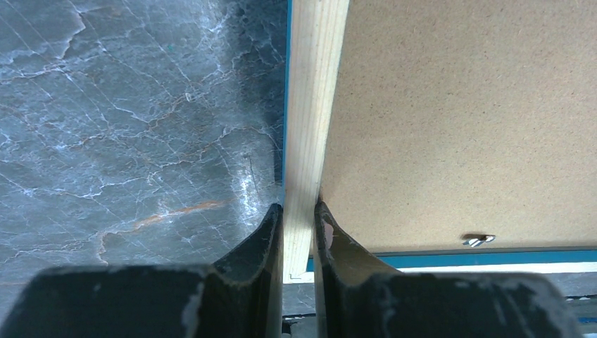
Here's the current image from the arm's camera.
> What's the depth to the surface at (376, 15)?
About 9.7 cm.
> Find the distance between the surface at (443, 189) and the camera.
It's 15.8 cm away.
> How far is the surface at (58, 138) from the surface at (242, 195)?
Somewhere around 8.1 cm.
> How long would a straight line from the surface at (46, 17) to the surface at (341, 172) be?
Best guess: 12.0 cm.
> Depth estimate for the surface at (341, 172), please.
Roughly 14.5 cm from the viewpoint.
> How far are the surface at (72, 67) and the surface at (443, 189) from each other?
approx 16.7 cm
